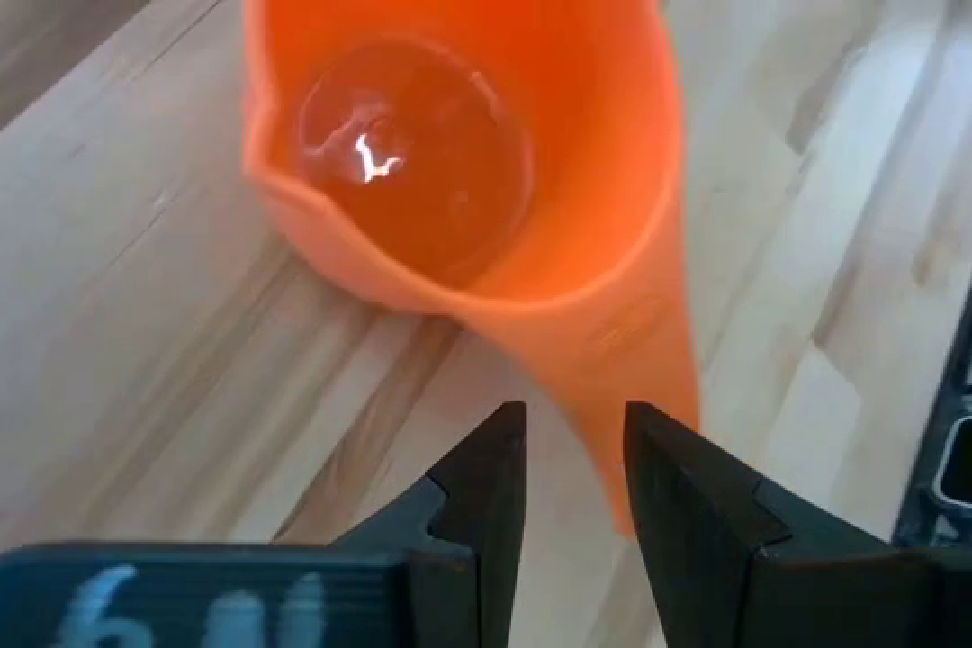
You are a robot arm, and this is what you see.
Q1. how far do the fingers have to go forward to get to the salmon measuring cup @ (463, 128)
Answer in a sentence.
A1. Counting only the direction the gripper points, the salmon measuring cup @ (463, 128) is ahead of the jaw tips by 6.3 centimeters.

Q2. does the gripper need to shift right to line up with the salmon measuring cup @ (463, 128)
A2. No

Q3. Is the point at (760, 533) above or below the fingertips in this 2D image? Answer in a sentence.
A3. The point at (760, 533) appears below the fingertips in the 2D image.

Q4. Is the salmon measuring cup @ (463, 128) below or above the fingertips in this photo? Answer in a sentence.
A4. In the photo, the salmon measuring cup @ (463, 128) is above the fingertips.

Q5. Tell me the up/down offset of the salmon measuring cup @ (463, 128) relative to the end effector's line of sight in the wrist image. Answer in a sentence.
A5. The gripper's vertical error to the salmon measuring cup @ (463, 128), expressed in its own frame, is 5.3 centimeters up.

